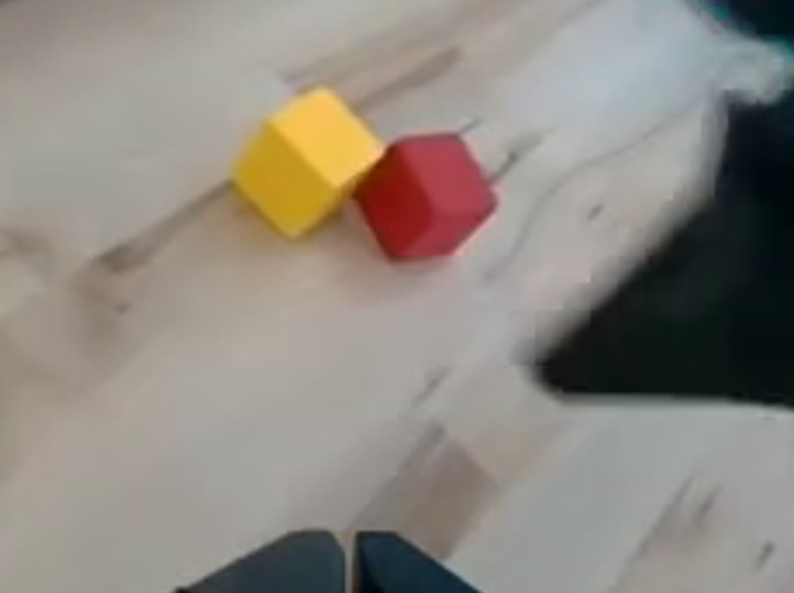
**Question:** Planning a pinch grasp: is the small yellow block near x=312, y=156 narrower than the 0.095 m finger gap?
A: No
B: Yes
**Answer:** B: Yes

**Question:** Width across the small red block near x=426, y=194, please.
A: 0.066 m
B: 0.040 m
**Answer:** B: 0.040 m

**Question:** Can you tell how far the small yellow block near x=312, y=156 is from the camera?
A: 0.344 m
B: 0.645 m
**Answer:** A: 0.344 m

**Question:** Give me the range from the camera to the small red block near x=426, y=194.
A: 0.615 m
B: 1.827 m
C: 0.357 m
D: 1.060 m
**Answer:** C: 0.357 m

